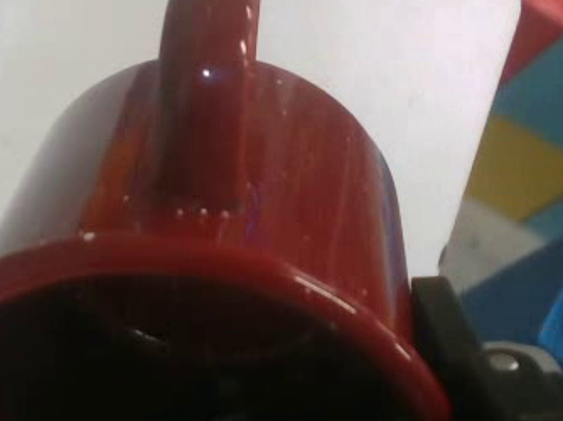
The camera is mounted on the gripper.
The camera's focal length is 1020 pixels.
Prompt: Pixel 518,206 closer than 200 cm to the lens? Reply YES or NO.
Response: YES

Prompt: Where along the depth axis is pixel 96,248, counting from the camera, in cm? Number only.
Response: 12.3

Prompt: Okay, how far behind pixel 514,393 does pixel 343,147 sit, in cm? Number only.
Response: 4.0

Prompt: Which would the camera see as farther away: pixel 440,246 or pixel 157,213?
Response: pixel 440,246

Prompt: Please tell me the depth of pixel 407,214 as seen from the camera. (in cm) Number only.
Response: 46.6

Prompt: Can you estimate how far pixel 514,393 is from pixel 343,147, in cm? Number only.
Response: 5.5

